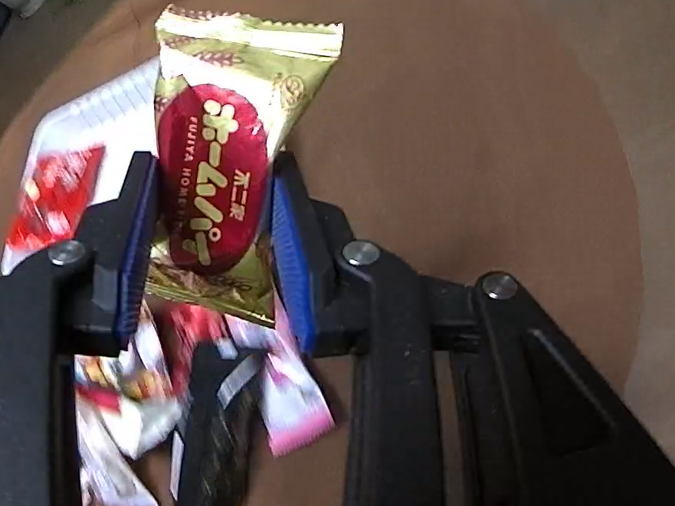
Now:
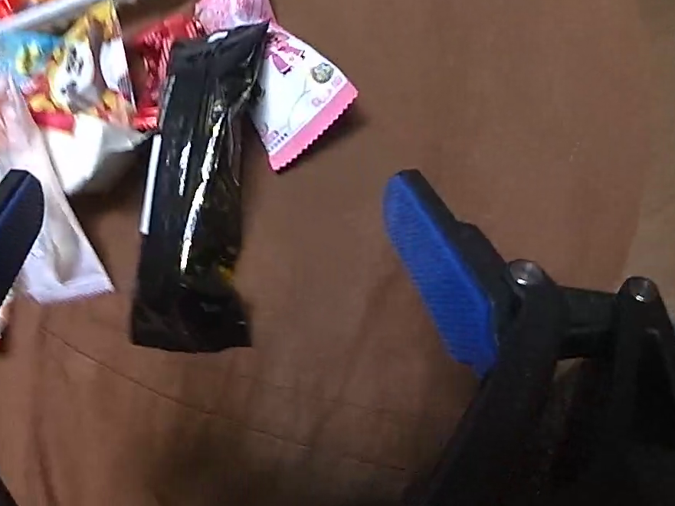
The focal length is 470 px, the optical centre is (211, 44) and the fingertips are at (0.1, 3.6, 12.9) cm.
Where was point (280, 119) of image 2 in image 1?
[278, 418]
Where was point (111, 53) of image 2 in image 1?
[146, 337]
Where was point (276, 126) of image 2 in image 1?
[275, 421]
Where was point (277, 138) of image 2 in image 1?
[276, 431]
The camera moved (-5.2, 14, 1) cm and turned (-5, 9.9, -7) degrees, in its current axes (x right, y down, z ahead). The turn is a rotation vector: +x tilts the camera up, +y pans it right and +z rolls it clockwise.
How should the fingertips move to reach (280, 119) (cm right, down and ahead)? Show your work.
In image 1: (278, 418)
Lens distortion: too large to triangulate
Estimated depth ≈ 19.2 cm
Right of the camera = (x − centre x) × depth / focal length = (280 − 211) × 19.2 / 470 = 2.8 cm
Down from the camera = (y − centre y) × depth / focal length = (119 − 44) × 19.2 / 470 = 3.1 cm
From the fingertips = (right, down, depth) − fingertips = (2.8, 3.1, 19.2) − (0.1, 3.6, 12.9) = (2.7, -0.5, 6.3) cm
Is that point where the fingertips would close? no
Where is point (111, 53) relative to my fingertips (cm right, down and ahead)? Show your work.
In image 1: (146, 337)
Lens distortion: too large to triangulate
Estimated depth ≈ 23.7 cm
Right of the camera = (x − centre x) × depth / focal length = (111 − 211) × 23.7 / 470 = -5.0 cm
Down from the camera = (y − centre y) × depth / focal length = (53 − 44) × 23.7 / 470 = 0.5 cm
From the fingertips = (right, down, depth) − fingertips = (-5.0, 0.5, 23.7) − (0.1, 3.6, 12.9) = (-5.1, -3.1, 10.8) cm
Is that point where the fingertips would close? no
